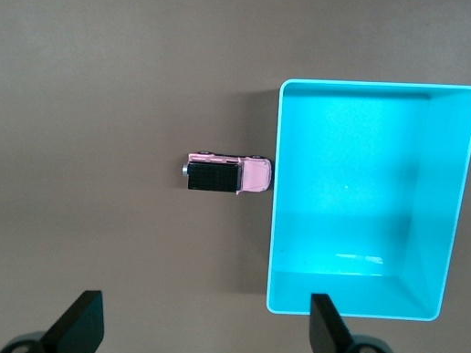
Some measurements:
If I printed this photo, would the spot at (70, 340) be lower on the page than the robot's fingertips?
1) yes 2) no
1
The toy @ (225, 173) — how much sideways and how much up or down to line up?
Right: 2 mm and up: 17 mm
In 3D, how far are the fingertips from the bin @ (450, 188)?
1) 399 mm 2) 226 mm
1
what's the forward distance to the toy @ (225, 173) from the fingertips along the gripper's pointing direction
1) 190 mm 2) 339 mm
2
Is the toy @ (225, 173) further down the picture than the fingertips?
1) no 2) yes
1
